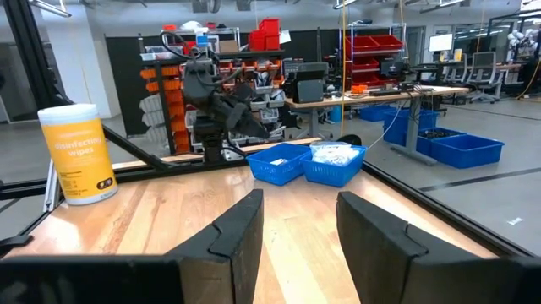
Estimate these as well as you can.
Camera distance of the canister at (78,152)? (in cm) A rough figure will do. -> 57 centimetres
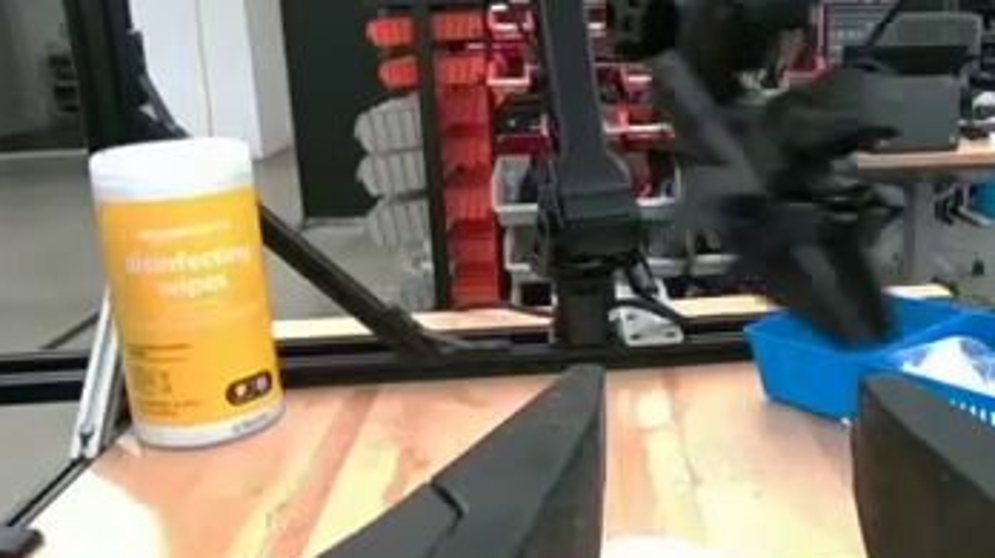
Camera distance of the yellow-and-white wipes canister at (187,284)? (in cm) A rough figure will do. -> 64 centimetres
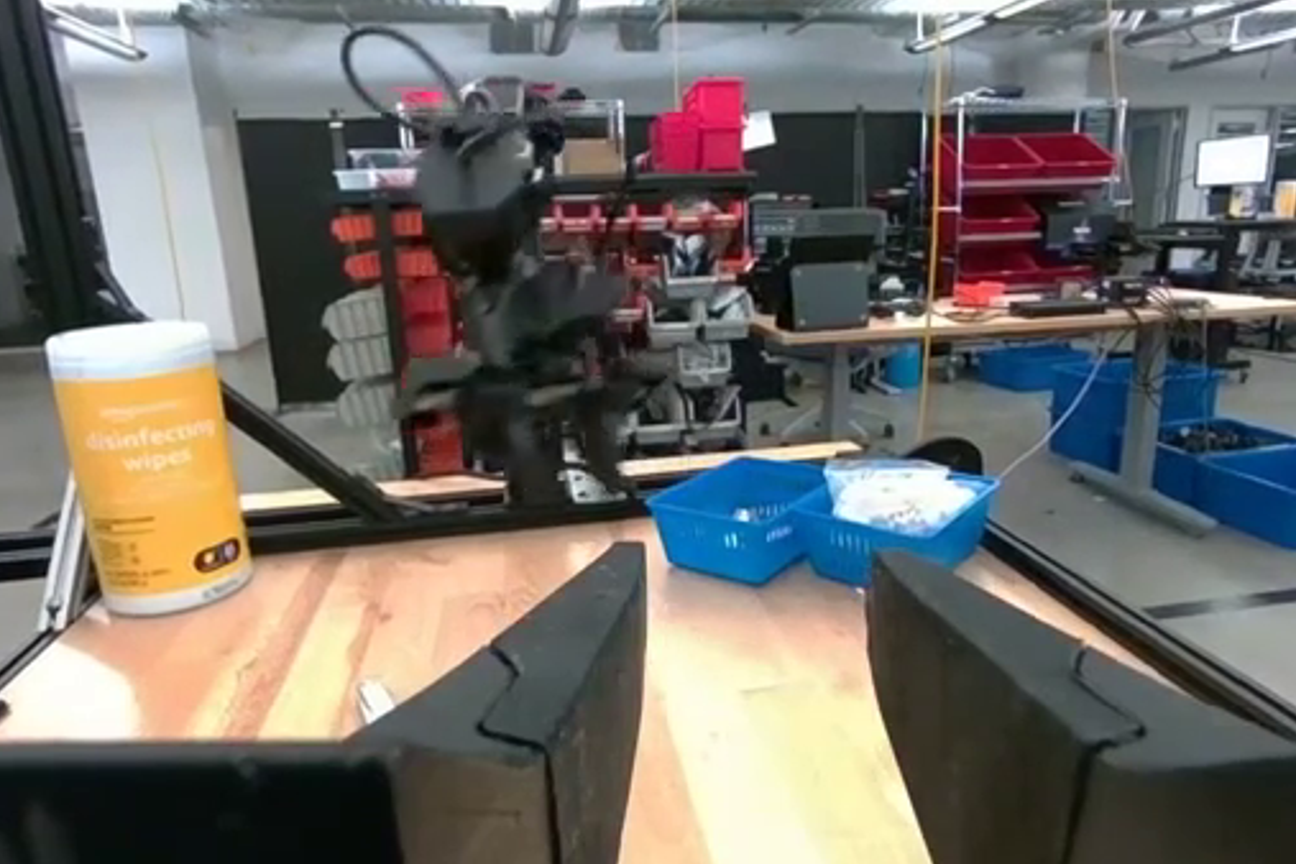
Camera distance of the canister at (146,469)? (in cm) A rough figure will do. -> 60 centimetres
